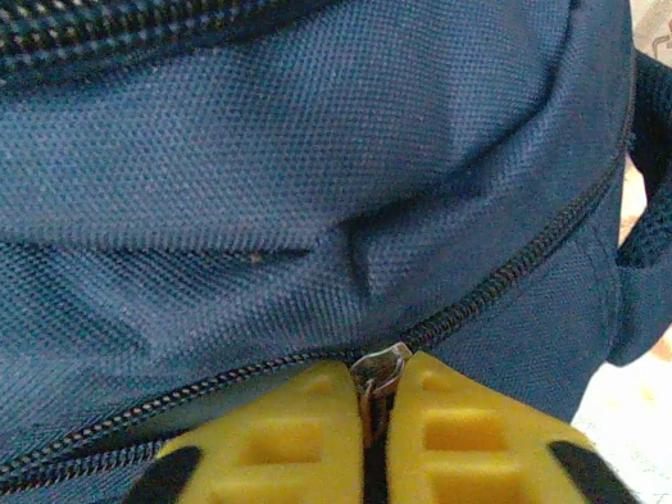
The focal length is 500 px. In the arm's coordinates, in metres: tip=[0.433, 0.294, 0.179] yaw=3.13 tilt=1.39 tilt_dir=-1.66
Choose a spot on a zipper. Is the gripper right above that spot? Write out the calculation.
Zipper: at (504, 271)
Where the gripper would land: (373, 386)
Offset right in the image ~ 0.018 m
Offset up in the image ~ 0.013 m
Image right, in the arm's axes = (cos(yaw), sin(yaw)) = (cos(3.13), sin(3.13)) = (-1.000, 0.012)
Image up, in the arm's axes = (-sin(yaw), cos(yaw)) = (-0.012, -1.000)
Move = offset right * image right + offset up * image up = 0.018 * (-1.000, 0.012) + 0.013 * (-0.012, -1.000) = (-0.018, -0.013) m
New position = tip + move = (0.433, 0.294) + (-0.018, -0.013) = (0.415, 0.281) m
Distance to move = sqrt((-0.018)**2 + (-0.013)**2) = 0.022 m
Lined up (within 0.02 m)? 0.022 >= 0.02, so no
